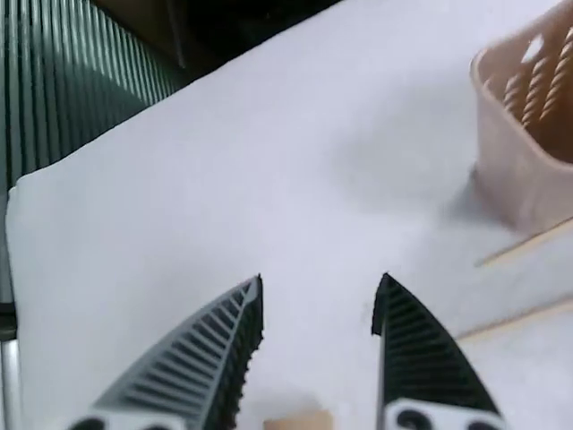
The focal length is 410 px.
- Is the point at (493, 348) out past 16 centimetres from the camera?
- Yes.
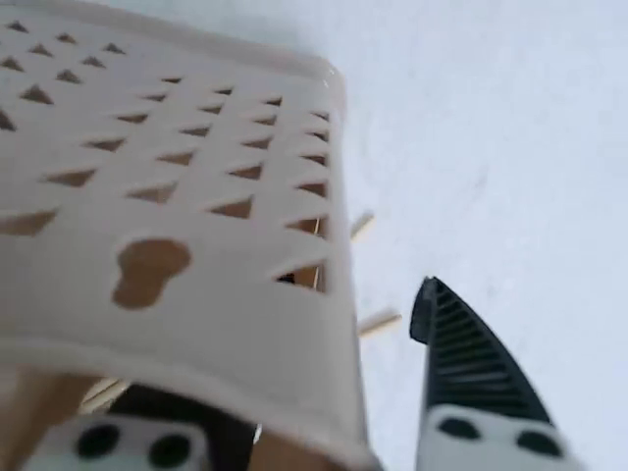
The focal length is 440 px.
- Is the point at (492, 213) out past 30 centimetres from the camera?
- No.
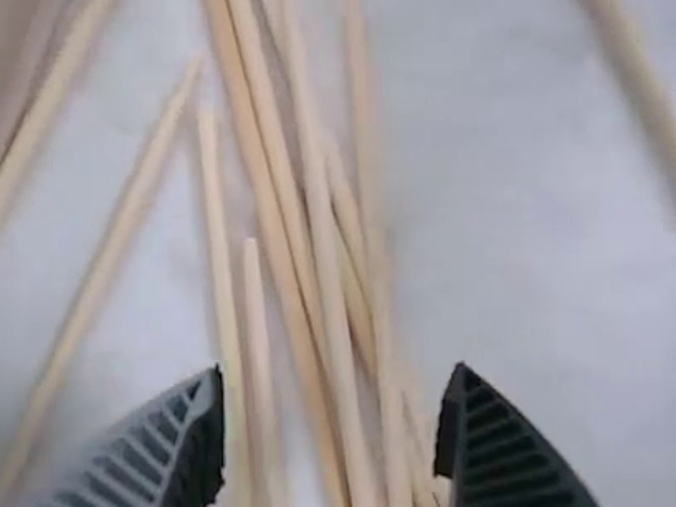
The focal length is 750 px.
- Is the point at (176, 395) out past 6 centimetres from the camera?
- Yes.
